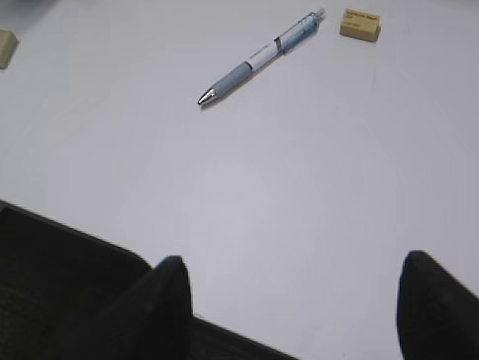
Sideways and up-down adjustment to point the claw at the pen located at 306,27? Round it. -> Right by 1 cm / up by 3 cm.
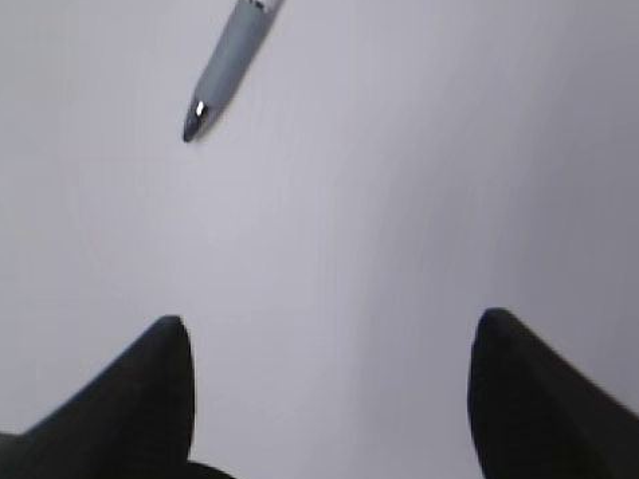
Sideways and up-down adjustment to point the claw at the pen? Round it. -> Left by 3 cm / up by 4 cm.
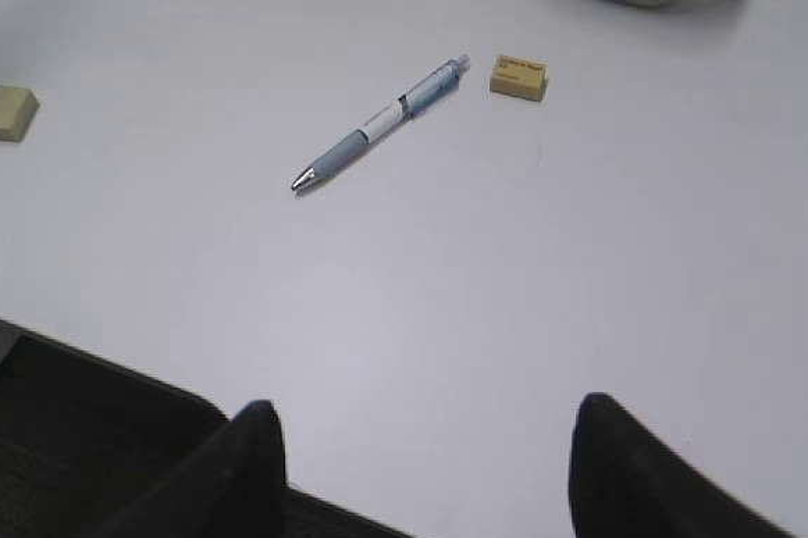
Sideways and up-down adjustment to point the claw at the eraser located at 14,104? Round it. -> Left by 24 cm / up by 1 cm.
